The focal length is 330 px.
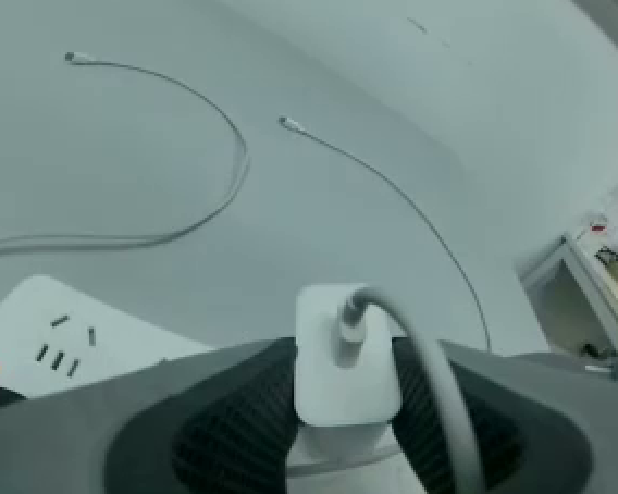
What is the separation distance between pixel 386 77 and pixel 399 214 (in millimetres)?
638

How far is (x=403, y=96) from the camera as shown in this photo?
2.833 feet

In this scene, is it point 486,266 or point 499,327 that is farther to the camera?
point 486,266

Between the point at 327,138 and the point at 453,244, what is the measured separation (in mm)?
233

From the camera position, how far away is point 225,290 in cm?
20.6

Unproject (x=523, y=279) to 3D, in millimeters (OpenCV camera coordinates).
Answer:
(800, 149, 1099)

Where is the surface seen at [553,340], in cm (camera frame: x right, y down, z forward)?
(105.2, 45.4, 122.2)

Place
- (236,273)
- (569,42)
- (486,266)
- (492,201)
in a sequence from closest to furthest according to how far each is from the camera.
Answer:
1. (236,273)
2. (486,266)
3. (569,42)
4. (492,201)

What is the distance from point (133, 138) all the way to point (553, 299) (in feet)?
4.639

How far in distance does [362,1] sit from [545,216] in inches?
36.30

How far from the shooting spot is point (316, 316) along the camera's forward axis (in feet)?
0.359

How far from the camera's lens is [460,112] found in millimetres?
844

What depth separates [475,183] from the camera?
37.66 inches

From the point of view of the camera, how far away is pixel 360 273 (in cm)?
28.7

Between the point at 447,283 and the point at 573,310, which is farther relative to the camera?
the point at 573,310

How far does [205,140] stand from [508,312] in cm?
40.0

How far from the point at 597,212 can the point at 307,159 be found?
1122mm

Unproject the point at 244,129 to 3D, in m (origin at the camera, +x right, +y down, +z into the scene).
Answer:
(-0.074, -0.129, 0.349)

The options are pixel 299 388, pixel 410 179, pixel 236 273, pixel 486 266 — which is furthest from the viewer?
pixel 410 179

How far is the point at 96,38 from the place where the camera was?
1.020ft

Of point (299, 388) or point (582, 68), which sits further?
point (582, 68)

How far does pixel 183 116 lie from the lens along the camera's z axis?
0.305 metres

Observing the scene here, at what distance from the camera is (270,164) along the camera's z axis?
32.9 centimetres
